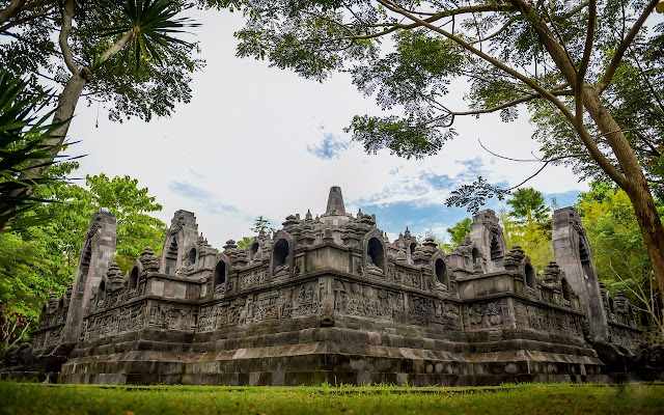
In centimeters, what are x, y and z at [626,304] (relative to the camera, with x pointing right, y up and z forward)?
(1608, -530, 2461)

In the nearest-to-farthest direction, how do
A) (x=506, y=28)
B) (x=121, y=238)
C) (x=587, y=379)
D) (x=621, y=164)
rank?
(x=621, y=164) → (x=506, y=28) → (x=587, y=379) → (x=121, y=238)

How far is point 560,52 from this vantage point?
9.46 metres

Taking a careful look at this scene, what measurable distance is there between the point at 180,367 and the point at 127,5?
35.0 ft

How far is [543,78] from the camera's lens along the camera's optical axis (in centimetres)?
1217

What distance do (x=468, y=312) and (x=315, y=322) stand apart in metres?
6.77

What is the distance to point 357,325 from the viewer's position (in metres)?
12.1

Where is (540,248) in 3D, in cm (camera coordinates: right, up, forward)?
(1820, -359, 3938)

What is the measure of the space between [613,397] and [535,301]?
28.1ft

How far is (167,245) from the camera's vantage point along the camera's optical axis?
24.0m

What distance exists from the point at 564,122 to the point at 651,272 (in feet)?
61.1

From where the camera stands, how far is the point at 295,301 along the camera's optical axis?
1268 centimetres

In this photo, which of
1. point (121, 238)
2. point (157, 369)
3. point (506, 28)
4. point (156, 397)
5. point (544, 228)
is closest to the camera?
point (156, 397)

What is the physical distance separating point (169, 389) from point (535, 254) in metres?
36.8

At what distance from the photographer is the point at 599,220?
95.4 ft

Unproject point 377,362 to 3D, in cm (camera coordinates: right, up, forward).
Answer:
(114, -393, 1141)

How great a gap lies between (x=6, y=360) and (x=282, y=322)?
13.9 m

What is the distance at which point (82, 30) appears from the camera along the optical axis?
40.0 ft

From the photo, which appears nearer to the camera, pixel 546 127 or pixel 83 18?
pixel 83 18

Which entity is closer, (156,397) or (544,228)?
(156,397)

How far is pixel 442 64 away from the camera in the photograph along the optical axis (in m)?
11.0

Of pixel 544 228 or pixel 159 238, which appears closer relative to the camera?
pixel 159 238

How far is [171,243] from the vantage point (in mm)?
24078
